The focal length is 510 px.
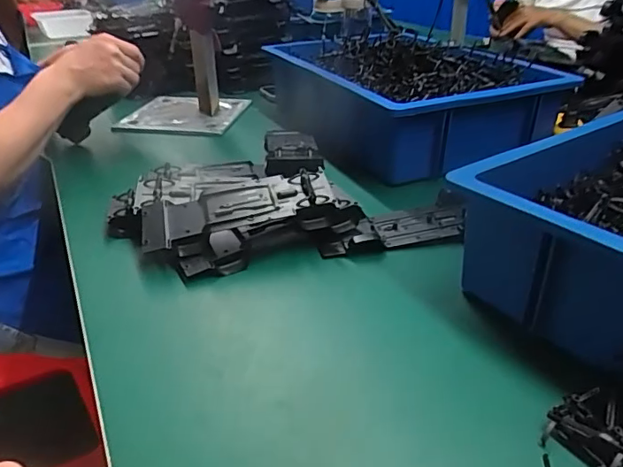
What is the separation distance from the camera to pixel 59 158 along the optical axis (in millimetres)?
819

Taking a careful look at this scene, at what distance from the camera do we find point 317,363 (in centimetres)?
39.2

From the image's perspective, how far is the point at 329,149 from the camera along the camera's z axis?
0.75m

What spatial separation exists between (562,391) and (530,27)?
1.28 m

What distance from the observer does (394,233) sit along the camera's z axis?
1.828ft

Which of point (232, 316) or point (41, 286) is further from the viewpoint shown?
point (41, 286)

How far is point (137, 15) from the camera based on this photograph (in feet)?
3.51

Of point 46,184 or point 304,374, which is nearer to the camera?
point 304,374

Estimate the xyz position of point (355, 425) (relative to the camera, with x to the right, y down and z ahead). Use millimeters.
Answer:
(29, 129, 344)

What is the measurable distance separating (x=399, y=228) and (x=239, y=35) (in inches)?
28.11

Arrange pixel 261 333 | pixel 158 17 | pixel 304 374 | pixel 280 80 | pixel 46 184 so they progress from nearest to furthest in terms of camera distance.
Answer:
1. pixel 304 374
2. pixel 261 333
3. pixel 46 184
4. pixel 280 80
5. pixel 158 17

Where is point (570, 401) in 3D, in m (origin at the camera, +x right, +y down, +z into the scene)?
(0.170, 0.111, 0.336)

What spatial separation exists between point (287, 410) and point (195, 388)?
0.231 ft

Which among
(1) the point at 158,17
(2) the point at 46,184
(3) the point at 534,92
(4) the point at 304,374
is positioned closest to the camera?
(4) the point at 304,374

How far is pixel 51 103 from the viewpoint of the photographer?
679 mm

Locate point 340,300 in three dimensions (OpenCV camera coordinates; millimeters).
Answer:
(26, 60, 461)

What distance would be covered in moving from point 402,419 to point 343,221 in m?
0.25

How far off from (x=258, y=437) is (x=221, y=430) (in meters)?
0.03

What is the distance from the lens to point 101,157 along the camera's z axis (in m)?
0.81

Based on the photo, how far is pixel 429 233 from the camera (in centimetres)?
55.2

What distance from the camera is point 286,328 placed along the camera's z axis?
429 millimetres

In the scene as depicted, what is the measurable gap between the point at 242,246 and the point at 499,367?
10.45 inches

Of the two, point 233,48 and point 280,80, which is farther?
point 233,48
